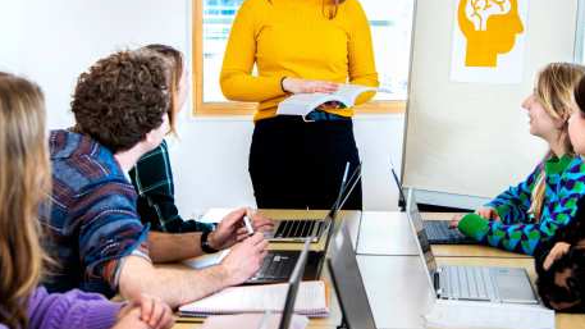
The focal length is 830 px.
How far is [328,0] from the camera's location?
302 centimetres

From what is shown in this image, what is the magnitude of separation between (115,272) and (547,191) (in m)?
1.29

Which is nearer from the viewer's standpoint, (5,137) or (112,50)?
(5,137)

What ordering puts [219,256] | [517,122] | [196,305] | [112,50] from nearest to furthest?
1. [196,305]
2. [219,256]
3. [517,122]
4. [112,50]

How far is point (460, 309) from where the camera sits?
1598mm

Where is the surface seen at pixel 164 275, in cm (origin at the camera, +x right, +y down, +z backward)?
(-25, 22, -164)

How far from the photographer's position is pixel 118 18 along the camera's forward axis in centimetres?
411

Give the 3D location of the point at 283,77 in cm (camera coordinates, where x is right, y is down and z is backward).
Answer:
(-3, -31, -295)

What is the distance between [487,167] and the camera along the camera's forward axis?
350 centimetres

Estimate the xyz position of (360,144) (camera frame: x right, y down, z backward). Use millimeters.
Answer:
(352, -106, -4278)

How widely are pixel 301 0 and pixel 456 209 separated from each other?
1211 mm

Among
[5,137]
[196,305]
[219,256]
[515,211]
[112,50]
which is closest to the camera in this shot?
[5,137]

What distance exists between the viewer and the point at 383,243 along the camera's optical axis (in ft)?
7.42

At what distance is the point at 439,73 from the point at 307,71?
2.70 ft

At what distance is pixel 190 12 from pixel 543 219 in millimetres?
2409

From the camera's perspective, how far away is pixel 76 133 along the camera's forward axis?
5.75 ft

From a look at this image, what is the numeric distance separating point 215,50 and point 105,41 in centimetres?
55

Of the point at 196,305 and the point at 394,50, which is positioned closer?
the point at 196,305

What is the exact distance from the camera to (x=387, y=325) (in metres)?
1.61

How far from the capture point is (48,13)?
411 cm

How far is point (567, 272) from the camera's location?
168cm

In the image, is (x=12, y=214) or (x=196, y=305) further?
(x=196, y=305)

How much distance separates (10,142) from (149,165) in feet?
3.77
